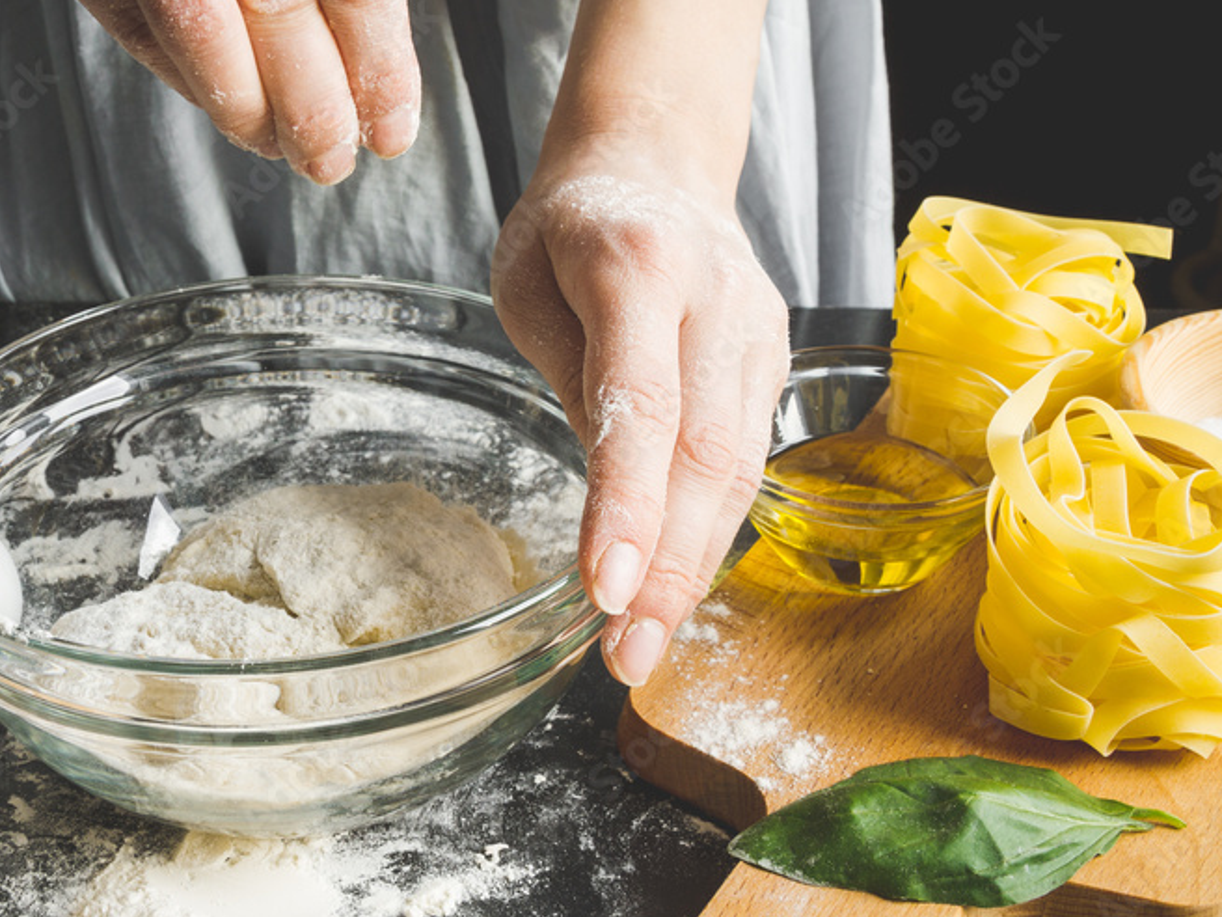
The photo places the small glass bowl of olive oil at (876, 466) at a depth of 24 inches.
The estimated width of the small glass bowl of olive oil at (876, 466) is 3 inches.
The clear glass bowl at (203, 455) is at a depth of 24 inches.
